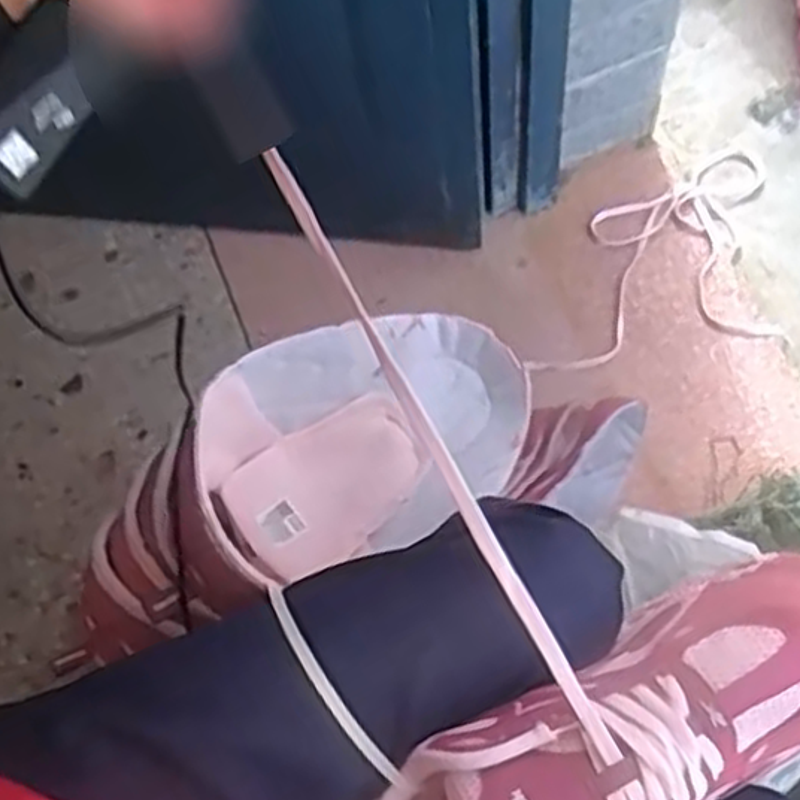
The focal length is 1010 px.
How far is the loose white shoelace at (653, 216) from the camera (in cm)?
107.7
